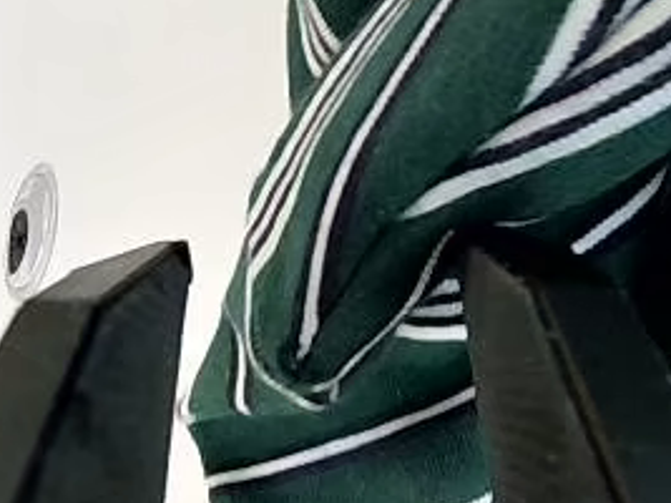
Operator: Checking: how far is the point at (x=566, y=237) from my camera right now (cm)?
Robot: approx. 9.4cm
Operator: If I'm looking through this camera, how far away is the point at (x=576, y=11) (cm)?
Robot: approx. 7.7cm
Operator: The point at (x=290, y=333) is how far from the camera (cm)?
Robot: approx. 9.7cm
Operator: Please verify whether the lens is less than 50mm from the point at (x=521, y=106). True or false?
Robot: false
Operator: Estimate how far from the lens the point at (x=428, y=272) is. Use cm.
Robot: approx. 9.4cm
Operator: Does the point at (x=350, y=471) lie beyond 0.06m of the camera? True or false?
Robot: true
